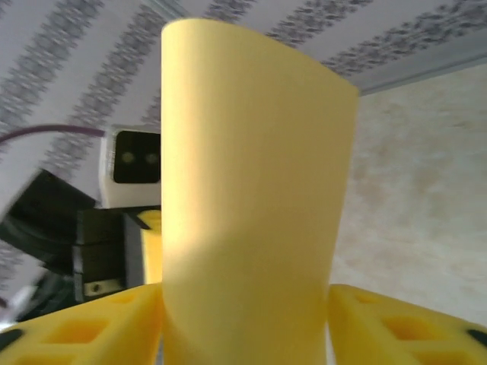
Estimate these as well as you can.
Where does the curved paper @ (251,189) lie vertically with respect to the gripper's line of approach, according to the wrist camera? Tell me briefly.
=> Estimate: 3.9 cm up.
